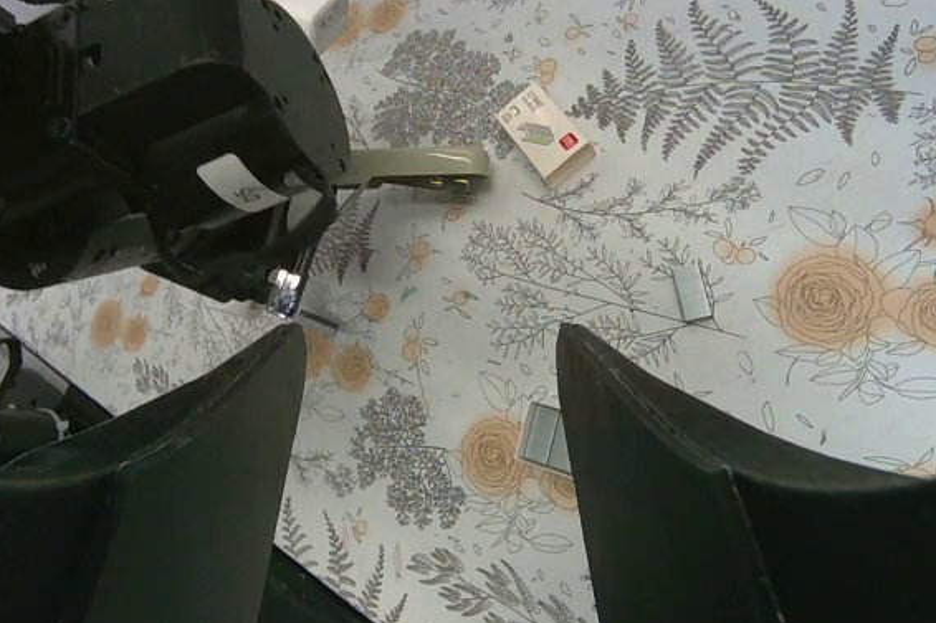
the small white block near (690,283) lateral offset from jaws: 12.1 centimeters right.
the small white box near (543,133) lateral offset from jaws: 5.9 centimeters right.
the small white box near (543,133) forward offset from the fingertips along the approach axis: 19.8 centimeters.
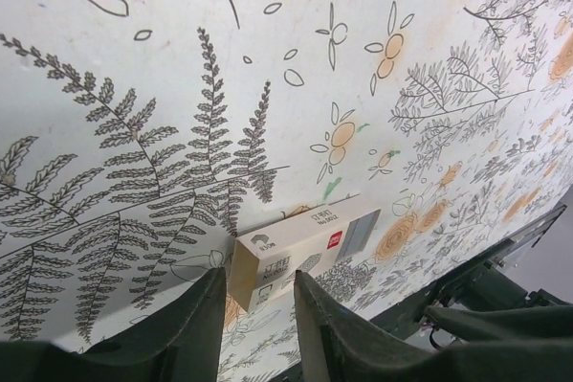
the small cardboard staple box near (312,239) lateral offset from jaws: 2.2 centimeters right.
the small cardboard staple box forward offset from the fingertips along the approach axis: 1.7 centimeters.
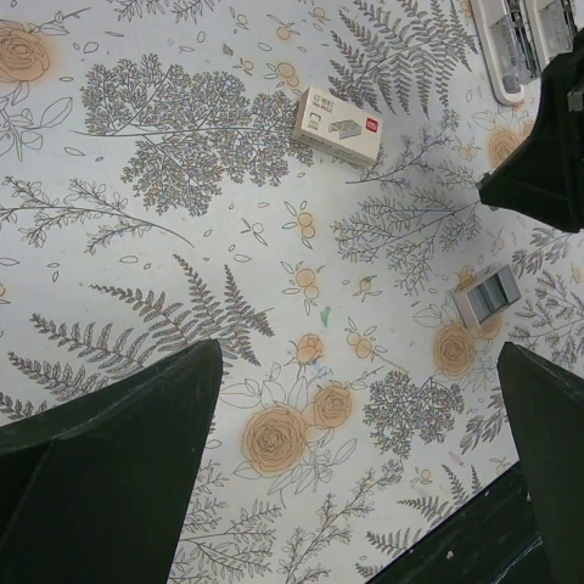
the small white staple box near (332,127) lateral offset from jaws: 2.0 centimeters left.
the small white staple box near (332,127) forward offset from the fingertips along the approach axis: 18.9 centimeters.
